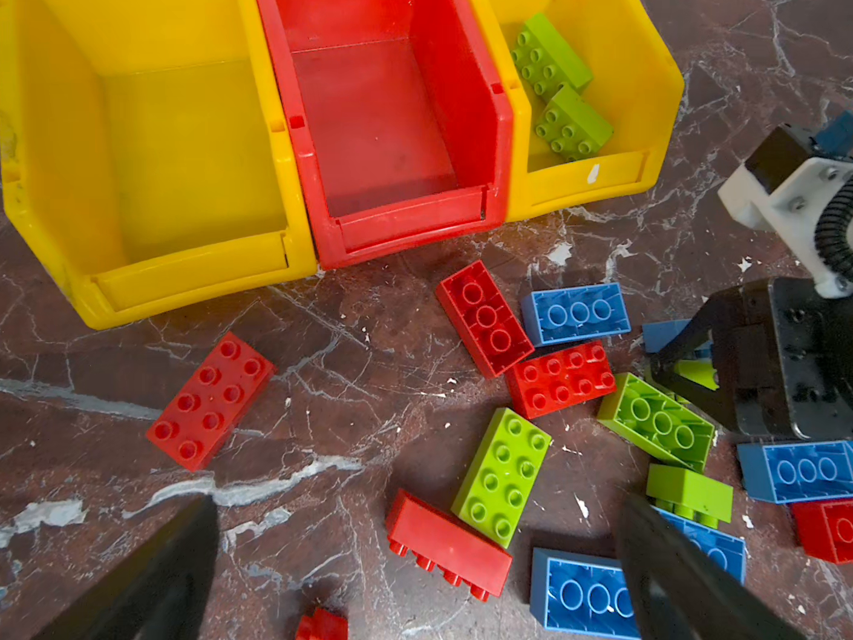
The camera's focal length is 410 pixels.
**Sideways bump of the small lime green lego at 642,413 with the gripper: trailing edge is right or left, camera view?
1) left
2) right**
1)

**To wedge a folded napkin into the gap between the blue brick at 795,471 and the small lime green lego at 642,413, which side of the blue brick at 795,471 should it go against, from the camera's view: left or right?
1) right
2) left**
2)

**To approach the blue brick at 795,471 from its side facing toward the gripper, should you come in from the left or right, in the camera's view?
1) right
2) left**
2)

